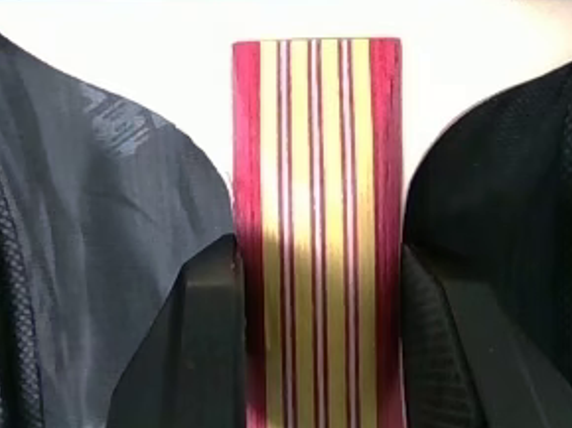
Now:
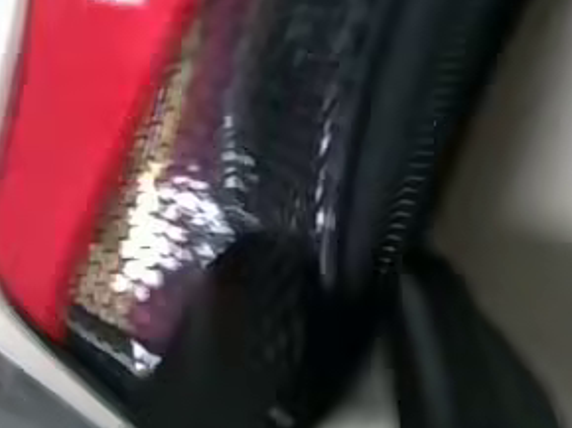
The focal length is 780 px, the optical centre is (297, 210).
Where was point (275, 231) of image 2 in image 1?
out of view
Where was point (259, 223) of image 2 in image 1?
out of view
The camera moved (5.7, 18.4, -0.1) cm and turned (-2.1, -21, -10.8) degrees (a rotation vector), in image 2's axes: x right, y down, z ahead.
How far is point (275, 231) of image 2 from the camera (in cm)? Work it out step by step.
In image 1: out of view, so can't triangulate
Estimated depth ≈ 12.3 cm
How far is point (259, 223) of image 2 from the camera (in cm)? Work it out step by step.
In image 1: out of view, so can't triangulate
Estimated depth ≈ 12.5 cm
